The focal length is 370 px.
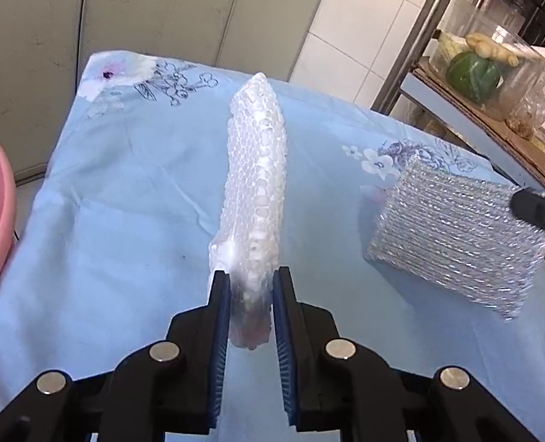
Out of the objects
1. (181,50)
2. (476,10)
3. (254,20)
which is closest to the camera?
(476,10)

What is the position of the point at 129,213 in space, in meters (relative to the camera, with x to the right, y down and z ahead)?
(-0.093, -0.004, 0.231)

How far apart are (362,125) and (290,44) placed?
0.846 m

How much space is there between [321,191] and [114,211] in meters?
0.172

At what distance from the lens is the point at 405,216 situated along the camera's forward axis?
0.755 ft

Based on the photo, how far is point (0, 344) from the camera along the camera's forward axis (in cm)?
13.9

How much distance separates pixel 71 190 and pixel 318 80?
1109 millimetres

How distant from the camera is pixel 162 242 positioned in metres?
0.227

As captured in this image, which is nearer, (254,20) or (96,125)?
(96,125)

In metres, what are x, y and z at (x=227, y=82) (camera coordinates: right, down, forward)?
(-0.046, -0.143, 0.362)

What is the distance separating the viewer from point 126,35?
0.660 metres

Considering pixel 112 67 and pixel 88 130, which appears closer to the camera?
pixel 88 130

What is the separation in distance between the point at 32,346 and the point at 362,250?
0.237 meters

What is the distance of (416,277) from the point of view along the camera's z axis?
288mm

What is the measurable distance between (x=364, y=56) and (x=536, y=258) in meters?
1.020

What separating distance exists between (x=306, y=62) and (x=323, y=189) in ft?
3.310

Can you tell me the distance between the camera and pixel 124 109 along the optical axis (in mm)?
293

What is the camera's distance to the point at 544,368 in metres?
0.261

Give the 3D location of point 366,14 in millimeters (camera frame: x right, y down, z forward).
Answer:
(294, -616, 973)

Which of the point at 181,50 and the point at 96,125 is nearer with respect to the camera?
the point at 96,125

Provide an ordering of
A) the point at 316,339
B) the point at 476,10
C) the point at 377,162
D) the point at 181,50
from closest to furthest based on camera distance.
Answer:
the point at 316,339 → the point at 377,162 → the point at 476,10 → the point at 181,50

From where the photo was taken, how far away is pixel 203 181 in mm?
277

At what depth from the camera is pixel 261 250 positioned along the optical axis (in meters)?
0.127
